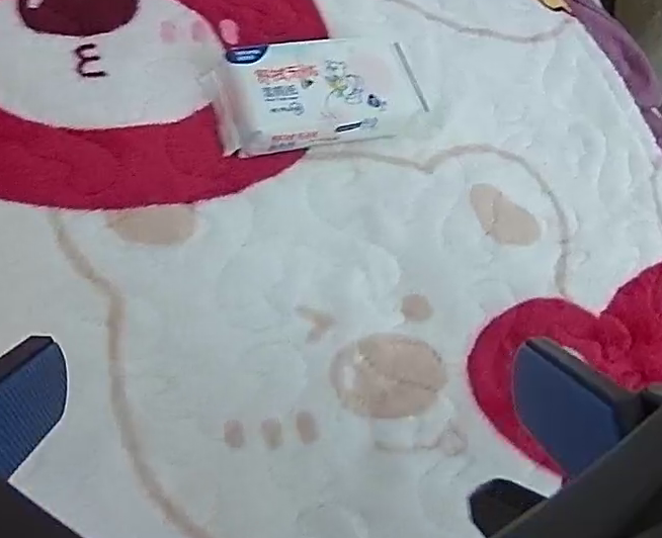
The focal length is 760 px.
How far from the camera would you say the point at <202, 133> is? [cm] Tell me briefly.
=> Roughly 30.6 cm.
Guess how far the point at <410, 94> is from the lens. [cm] Tell me briefly.
=> It's roughly 32.7 cm from the lens.
Find the distance between the point at <552, 29> and the camera. [cm] Tell me briefly.
=> Somewhere near 40.3 cm.
